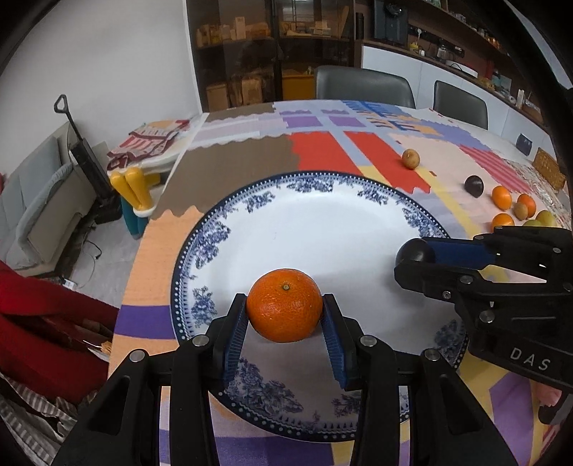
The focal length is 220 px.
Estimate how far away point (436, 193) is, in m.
0.212
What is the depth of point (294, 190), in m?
0.200
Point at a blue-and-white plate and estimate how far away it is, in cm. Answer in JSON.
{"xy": [341, 228], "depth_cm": 17.3}
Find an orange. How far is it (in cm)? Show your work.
Location: (285, 300)
Edge pixels: (246, 305), (322, 305)
Size in the image = 322 − 246 = 76 px
Physical size ≈ 3.7 cm
Depth = focal length × physical size / size in the image = 220 × 3.7 / 76 = 10.7 cm
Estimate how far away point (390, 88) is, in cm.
52.1
